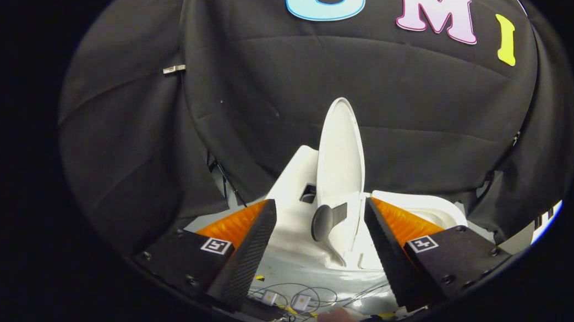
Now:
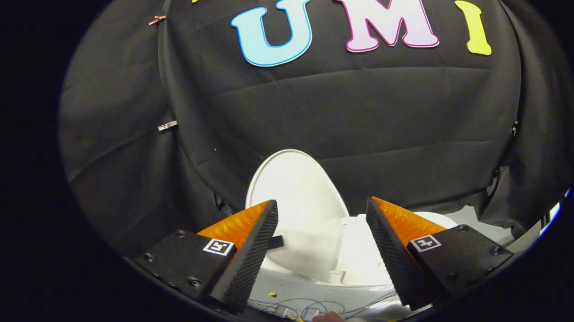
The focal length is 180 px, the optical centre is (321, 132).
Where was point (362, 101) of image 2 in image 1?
[398, 75]
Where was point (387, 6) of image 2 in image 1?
out of view
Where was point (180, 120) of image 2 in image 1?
[190, 66]
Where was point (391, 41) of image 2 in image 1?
[437, 29]
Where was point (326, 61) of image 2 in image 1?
[373, 29]
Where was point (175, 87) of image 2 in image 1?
[195, 29]
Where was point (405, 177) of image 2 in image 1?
[414, 159]
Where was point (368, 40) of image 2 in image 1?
[417, 21]
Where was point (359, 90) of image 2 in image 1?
[398, 64]
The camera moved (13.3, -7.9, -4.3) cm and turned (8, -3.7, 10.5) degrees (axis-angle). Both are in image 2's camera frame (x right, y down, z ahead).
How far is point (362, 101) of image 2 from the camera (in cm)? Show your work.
Match in image 1: (398, 75)
Lens distortion: too large to triangulate
Depth ≈ 67.1 cm
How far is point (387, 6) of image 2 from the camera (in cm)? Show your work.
Match in image 1: out of view, so can't triangulate
Depth ≈ 48.3 cm
